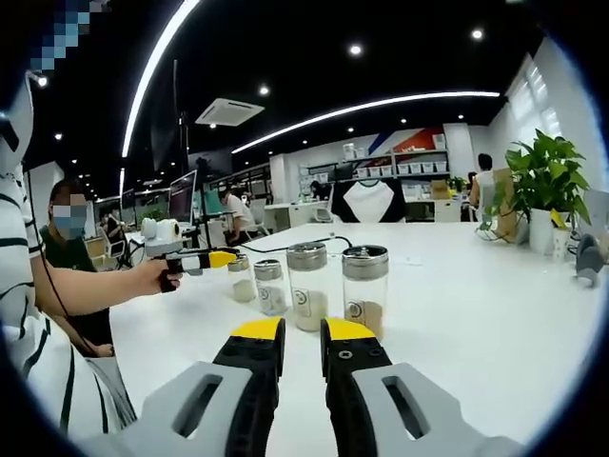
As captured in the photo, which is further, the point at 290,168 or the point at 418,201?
the point at 290,168

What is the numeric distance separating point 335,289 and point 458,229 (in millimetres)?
687

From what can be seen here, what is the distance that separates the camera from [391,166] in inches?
177.98

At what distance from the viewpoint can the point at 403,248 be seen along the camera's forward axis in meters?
0.577

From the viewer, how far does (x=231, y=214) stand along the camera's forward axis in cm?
236.7

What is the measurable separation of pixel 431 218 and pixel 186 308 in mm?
3467

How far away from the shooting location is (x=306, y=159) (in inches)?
224.82

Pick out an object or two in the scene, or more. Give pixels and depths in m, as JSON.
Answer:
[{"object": "seasoning bottle", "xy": [243, 276], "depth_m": 0.360}]

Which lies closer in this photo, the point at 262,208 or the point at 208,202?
the point at 208,202

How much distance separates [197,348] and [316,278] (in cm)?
20.4

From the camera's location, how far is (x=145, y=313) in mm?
303

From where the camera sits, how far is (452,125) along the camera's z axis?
11.058 ft

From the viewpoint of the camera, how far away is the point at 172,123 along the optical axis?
63.5 centimetres

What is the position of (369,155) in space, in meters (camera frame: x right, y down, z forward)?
(1.801, -1.947, 4.905)

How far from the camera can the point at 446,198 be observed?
86.49 inches

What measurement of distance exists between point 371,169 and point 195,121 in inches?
166.92

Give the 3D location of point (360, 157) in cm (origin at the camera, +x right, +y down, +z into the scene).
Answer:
(155.6, -190.6, 500.1)

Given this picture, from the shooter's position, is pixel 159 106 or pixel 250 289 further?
pixel 159 106
